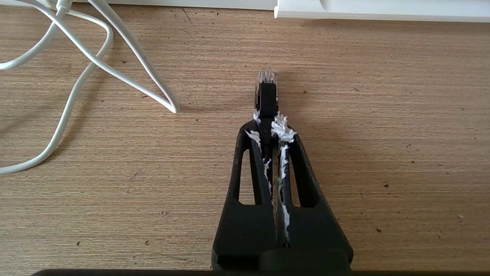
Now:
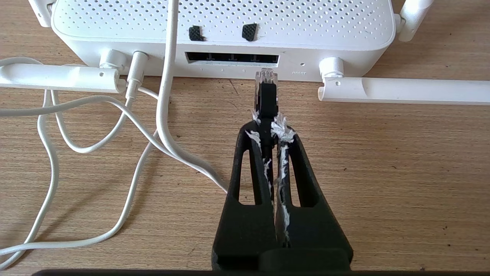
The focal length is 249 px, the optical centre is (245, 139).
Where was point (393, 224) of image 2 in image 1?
[355, 144]
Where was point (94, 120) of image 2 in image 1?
[26, 46]
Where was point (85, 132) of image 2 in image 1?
[14, 58]
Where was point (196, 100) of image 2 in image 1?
[146, 27]
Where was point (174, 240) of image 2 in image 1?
[114, 165]
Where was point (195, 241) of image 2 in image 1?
[138, 166]
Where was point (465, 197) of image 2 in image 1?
[427, 117]
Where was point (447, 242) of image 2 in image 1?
[410, 159]
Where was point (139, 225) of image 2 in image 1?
[74, 151]
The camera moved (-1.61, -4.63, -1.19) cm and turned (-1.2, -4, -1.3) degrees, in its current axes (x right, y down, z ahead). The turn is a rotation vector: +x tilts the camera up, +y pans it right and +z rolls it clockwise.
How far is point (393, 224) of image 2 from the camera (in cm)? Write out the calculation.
In image 1: (355, 144)
Lens distortion: small
Corrected for the turn = (355, 144) rotated by (1.2, 4, 1.3) degrees = (376, 142)
Parallax in y = 142 - 224 = -82 px
Pixels from centre = 142 - 139 = 3 px
Depth = (focal length · move down - pixels from centre · move ahead) / parallax = (249 · (-4.63) - 3 · (-1.19)) / (-82) = (-1152.87 - (-3.57)) / (-82) = -1149.3 / (-82) = 14.0 cm
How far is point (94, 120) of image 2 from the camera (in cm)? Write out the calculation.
In image 1: (26, 46)
Lens distortion: small
Corrected for the turn = (26, 46) rotated by (1.2, 4, 1.3) degrees = (56, 41)
Parallax in y = 41 - 120 = -79 px
Pixels from centre = 41 - 139 = -98 px
Depth = (focal length · move down - pixels from centre · move ahead) / parallax = (249 · (-4.63) - (-98) · (-1.19)) / (-79) = (-1152.87 - 116.62) / (-79) = -1269.49 / (-79) = 16.1 cm
